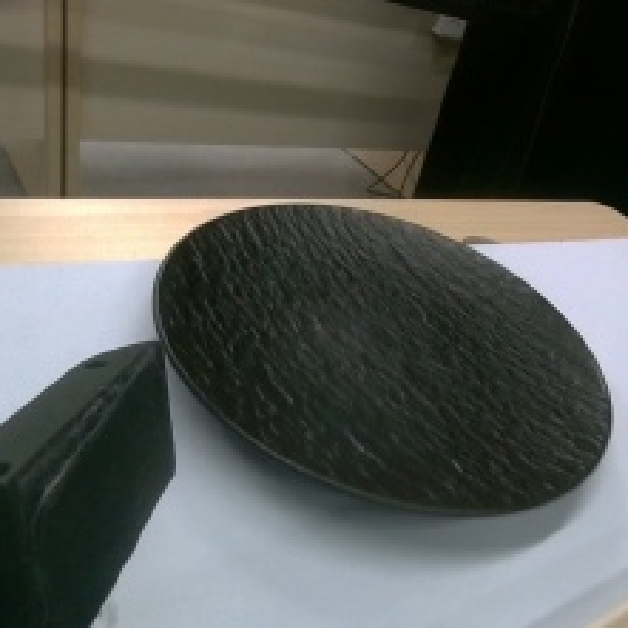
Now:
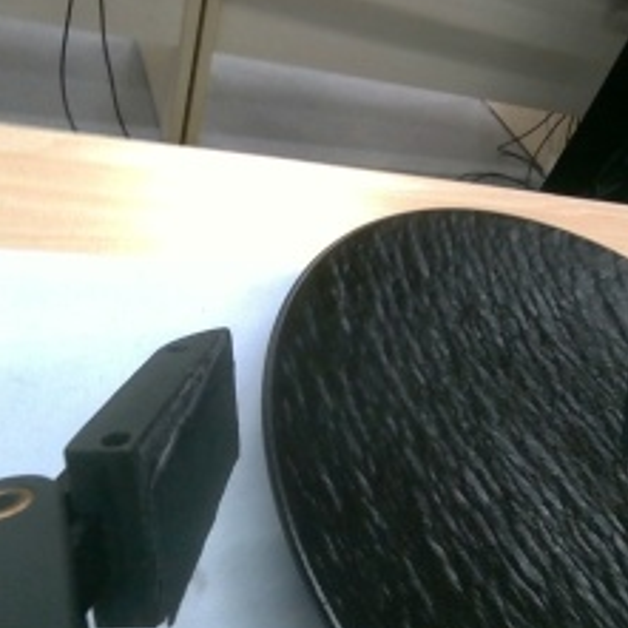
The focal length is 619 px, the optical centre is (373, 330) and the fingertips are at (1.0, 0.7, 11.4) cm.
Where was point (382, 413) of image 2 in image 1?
[236, 323]
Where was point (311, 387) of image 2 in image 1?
[185, 308]
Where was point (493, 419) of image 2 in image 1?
[316, 325]
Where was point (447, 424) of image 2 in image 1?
[283, 329]
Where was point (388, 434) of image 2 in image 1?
[241, 334]
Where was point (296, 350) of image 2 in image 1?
[173, 290]
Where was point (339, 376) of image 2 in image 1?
[204, 304]
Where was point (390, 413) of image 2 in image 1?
[242, 324]
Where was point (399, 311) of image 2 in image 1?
[243, 269]
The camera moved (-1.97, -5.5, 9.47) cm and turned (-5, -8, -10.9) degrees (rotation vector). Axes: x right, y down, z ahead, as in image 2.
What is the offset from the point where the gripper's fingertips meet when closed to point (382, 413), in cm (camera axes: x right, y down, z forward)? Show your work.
Match in image 1: (236, 323)
Lens distortion: small
Without the rotation = (236, 323) rotated by (5, 8, 10.9) degrees = (332, 252)
Shift in y = 252 - 413 = -161 px
Pixels from centre = 252 - 330 = -78 px
Depth = (focal length * move down - pixels from centre * move ahead) / shift = (619 * (-5.5) - (-78) * 9.47) / (-161) = (-3404.5 - (-738.66)) / (-161) = -2665.84 / (-161) = 16.6 cm
Right of the camera = (x - centre x) * depth / focal length = (382 - 373) * 16.6 / 619 = 0.2 cm
Down from the camera = (y - centre y) * depth / focal length = (413 - 330) * 16.6 / 619 = 2.2 cm
From the fingertips = (right, down, depth) - fingertips = (0.2, 2.2, 16.6) - (1.0, 0.7, 11.4) = (-0.8, 1.5, 5.2) cm
If I closed now, would that point be between the fingertips? no
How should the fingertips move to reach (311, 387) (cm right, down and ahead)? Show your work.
Match in image 1: (185, 308)
Lens distortion: small
Without the rotation = (185, 308) rotated by (5, 8, 10.9) degrees = (287, 229)
Shift in y = 229 - 387 = -158 px
Pixels from centre = 229 - 330 = -101 px
Depth = (focal length * move down - pixels from centre * move ahead) / shift = (619 * (-5.5) - (-101) * 9.47) / (-158) = (-3404.5 - (-956.47)) / (-158) = -2448.03 / (-158) = 15.5 cm
Right of the camera = (x - centre x) * depth / focal length = (311 - 373) * 15.5 / 619 = -1.6 cm
Down from the camera = (y - centre y) * depth / focal length = (387 - 330) * 15.5 / 619 = 1.4 cm
From the fingertips = (right, down, depth) - fingertips = (-1.6, 1.4, 15.5) - (1.0, 0.7, 11.4) = (-2.6, 0.7, 4.1) cm
If I closed now, would that point be between the fingertips? no
